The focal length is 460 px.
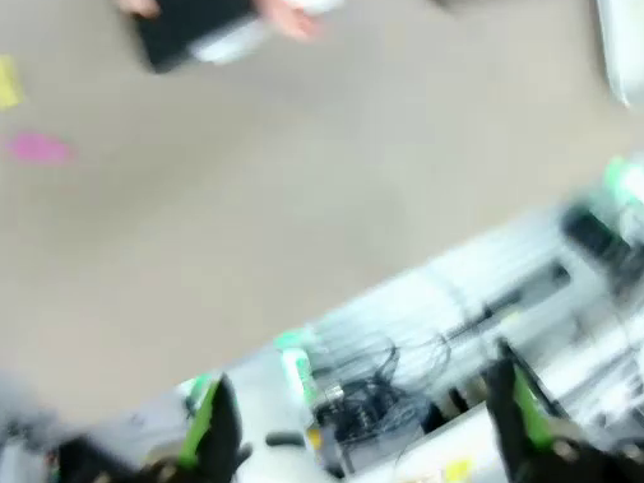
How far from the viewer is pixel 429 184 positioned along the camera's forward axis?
46.8cm

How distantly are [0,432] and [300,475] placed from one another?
181.4cm

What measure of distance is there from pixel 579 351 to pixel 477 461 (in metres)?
0.347

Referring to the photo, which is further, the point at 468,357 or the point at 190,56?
the point at 468,357

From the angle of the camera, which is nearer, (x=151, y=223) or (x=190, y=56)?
(x=190, y=56)

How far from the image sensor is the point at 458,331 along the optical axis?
2.752 ft

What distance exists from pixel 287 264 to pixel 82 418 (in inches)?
13.72

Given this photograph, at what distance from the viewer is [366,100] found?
1.308 feet

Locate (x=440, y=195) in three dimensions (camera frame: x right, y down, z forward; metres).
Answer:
(0.125, -0.048, 0.479)

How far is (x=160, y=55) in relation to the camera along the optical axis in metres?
0.195

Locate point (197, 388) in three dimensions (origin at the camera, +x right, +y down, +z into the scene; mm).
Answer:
(-201, 237, 705)

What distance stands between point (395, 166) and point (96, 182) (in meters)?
0.281

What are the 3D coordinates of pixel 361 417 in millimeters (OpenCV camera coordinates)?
(77, 344, 863)

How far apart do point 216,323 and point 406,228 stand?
230mm

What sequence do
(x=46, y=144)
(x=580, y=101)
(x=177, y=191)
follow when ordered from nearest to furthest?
(x=46, y=144), (x=177, y=191), (x=580, y=101)

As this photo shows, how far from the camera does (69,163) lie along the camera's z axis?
356mm

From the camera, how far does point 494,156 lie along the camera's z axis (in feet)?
1.538

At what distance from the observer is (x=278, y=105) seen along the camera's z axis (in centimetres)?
38.1

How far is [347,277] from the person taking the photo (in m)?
0.506

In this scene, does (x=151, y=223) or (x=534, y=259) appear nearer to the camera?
(x=151, y=223)

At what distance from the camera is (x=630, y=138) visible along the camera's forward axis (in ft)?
1.667

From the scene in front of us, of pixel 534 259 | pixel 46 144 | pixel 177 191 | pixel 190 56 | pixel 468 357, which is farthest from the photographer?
pixel 468 357

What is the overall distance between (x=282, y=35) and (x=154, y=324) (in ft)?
1.049
